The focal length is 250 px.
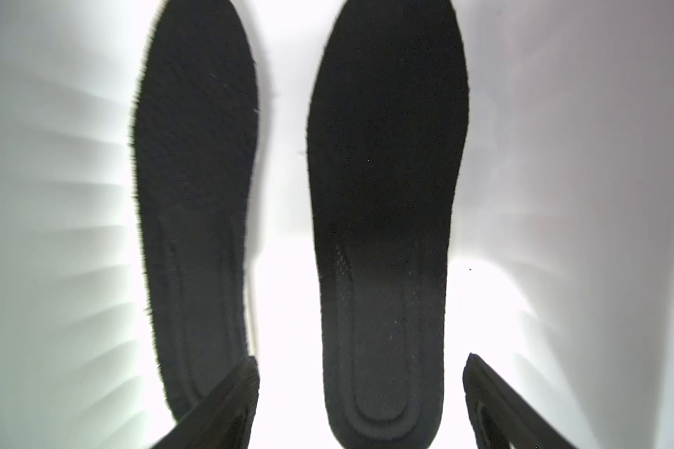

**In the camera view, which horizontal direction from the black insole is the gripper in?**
Right

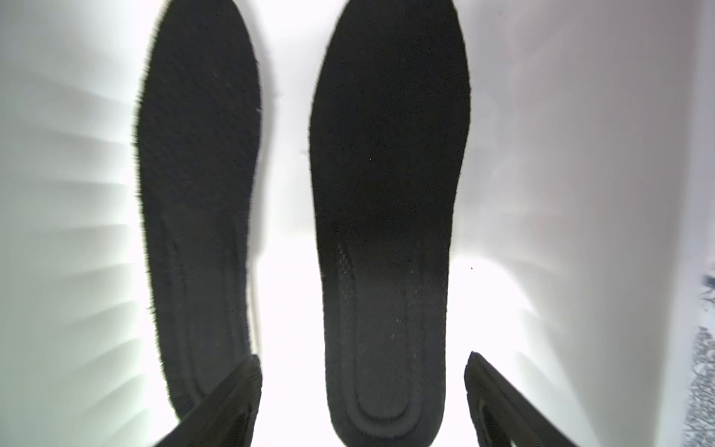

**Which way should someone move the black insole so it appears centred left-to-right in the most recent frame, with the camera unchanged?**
Right

